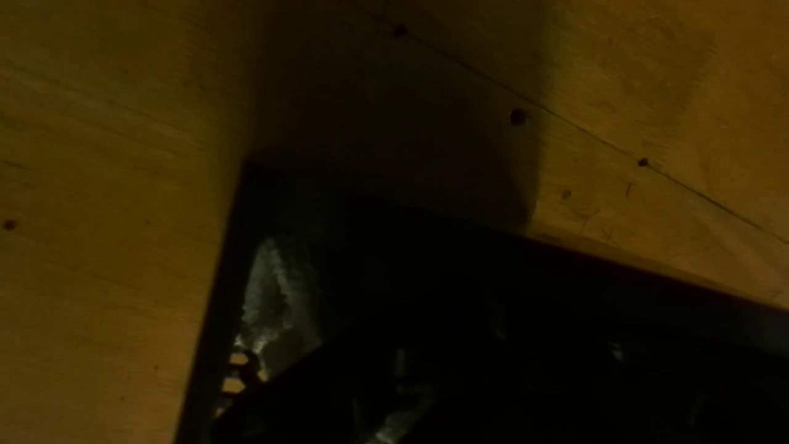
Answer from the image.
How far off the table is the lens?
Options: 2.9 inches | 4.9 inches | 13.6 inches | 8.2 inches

8.2 inches

